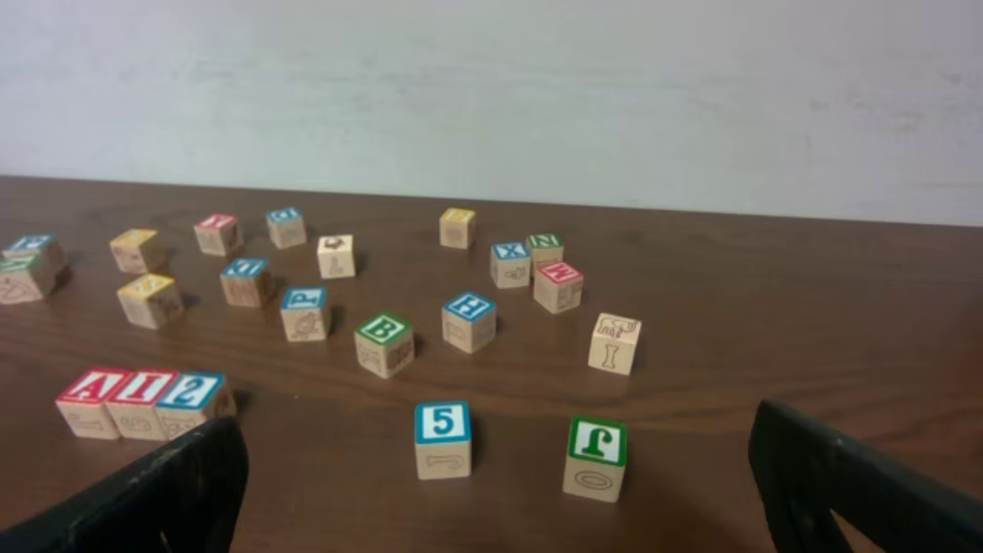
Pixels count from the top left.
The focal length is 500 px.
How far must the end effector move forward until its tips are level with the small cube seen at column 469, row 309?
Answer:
Around 0.251 m.
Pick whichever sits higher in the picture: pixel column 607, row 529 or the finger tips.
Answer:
The finger tips.
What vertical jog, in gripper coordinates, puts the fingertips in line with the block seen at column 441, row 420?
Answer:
Down by 0.118 m.
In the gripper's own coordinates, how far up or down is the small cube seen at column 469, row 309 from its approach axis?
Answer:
Down by 0.105 m.
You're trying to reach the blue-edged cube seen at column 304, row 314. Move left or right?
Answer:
Left.
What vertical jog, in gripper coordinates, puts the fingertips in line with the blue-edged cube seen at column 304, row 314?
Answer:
Down by 0.108 m.
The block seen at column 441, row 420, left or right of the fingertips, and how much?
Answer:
Left by 0.026 m.
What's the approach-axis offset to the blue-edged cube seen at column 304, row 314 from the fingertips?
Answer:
Around 0.249 m.
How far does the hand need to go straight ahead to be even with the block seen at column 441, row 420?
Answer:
Around 0.147 m.
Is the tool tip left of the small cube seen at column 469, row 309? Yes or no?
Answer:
No.
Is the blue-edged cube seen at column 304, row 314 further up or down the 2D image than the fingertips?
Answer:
Up.
